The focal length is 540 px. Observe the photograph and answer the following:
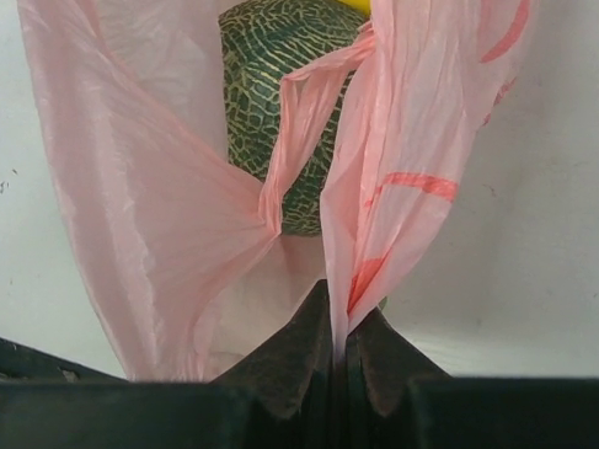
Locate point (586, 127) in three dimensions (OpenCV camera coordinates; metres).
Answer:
(0.159, -0.054, 0.282)

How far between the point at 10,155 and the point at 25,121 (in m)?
0.03

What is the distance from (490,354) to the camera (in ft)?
0.95

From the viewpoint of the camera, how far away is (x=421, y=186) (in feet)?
0.40

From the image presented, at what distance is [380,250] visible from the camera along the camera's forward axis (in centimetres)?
11.5

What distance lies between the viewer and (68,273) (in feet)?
1.30

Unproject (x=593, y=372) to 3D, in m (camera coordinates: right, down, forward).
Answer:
(0.157, 0.079, 0.270)

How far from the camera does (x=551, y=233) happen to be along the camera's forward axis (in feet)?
0.93

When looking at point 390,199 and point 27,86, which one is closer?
point 390,199

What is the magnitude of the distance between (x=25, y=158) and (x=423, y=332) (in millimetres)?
322

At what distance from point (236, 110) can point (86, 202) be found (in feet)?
0.25

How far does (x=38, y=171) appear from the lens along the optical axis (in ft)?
1.36

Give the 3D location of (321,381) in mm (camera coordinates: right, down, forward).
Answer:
(4, 24, 81)

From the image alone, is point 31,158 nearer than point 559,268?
No

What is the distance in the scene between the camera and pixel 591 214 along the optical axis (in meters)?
0.28

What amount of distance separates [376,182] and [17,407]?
0.319 feet

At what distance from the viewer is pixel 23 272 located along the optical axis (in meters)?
0.41

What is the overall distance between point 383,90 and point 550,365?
0.22 meters

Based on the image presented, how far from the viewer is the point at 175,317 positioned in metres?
0.18

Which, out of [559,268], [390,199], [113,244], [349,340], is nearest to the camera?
[349,340]

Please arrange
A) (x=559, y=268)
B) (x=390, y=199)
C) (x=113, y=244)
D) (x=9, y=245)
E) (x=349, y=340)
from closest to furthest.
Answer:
(x=349, y=340), (x=390, y=199), (x=113, y=244), (x=559, y=268), (x=9, y=245)

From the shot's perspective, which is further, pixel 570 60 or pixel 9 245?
pixel 9 245

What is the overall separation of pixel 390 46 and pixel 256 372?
90mm
